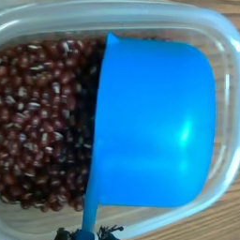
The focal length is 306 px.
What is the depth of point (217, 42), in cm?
16.9
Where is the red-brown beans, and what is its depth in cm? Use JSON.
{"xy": [31, 129], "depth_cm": 15.0}
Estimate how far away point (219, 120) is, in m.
0.186
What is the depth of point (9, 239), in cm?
13.5
